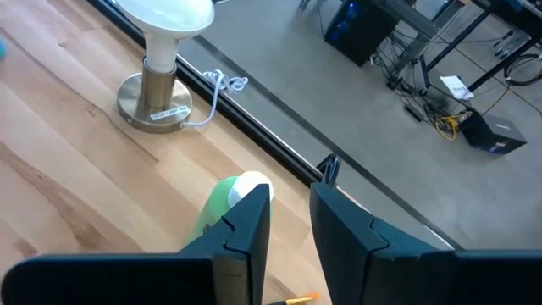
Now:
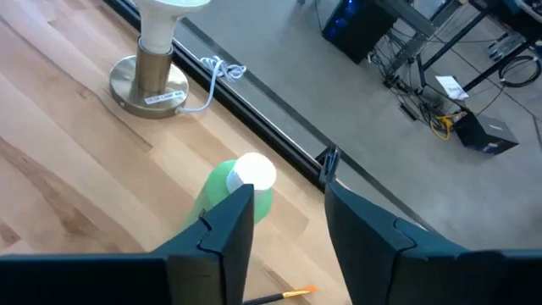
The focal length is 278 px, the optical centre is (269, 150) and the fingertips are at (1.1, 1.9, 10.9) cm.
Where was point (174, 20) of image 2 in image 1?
[177, 43]
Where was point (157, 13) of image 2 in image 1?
[161, 37]
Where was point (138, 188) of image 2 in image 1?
[146, 202]
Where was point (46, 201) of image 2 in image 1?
[60, 216]
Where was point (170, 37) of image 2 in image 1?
[174, 56]
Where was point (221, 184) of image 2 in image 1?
[223, 200]
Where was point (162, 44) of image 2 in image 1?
[166, 64]
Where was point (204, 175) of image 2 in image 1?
[209, 188]
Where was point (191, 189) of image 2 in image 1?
[197, 201]
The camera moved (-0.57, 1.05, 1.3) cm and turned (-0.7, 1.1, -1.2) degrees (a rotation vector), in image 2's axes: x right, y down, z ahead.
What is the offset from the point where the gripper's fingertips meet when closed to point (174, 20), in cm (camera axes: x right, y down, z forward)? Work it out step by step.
Match in image 1: (177, 43)
Lens distortion: small
Corrected for the turn = (177, 43) rotated by (0.7, -1.1, 1.2) degrees = (173, 36)
Parallax in y = 36 − 20 = 16 px
Pixels from centre = 36 − 150 = -114 px
Depth = (focal length × move down − pixels from centre × move ahead) ÷ parallax = (278 × 1.05 − (-114) × 1.3) ÷ 16 = (291.9 − (-148.2)) ÷ 16 = 440.1 ÷ 16 = 27.5 cm
Right of the camera = (x − centre x) × depth ÷ focal length = (174 − 269) × 27.5 ÷ 278 = -9.4 cm
Down from the camera = (y − centre y) × depth ÷ focal length = (20 − 150) × 27.5 ÷ 278 = -12.9 cm
From the fingertips = (right, down, depth) − fingertips = (-9.4, -12.9, 27.5) − (1.1, 1.9, 10.9) = (-10.5, -14.8, 16.6) cm
Between the fingers? no
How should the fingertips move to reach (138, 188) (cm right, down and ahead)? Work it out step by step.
Match in image 1: (146, 202)
Lens distortion: small
Corrected for the turn = (146, 202) rotated by (0.7, -1.1, 1.2) degrees = (139, 196)
Parallax in y = 196 − 188 = 8 px, too small to triangulate
Depth ≈ 29.9 cm
Right of the camera ≈ -14.2 cm
Down from the camera ≈ 4.2 cm
From the fingertips = (right, down, depth) − fingertips = (-14.2, 4.2, 29.9) − (1.1, 1.9, 10.9) = (-15.3, 2.3, 19.0) cm
Between the fingers? no
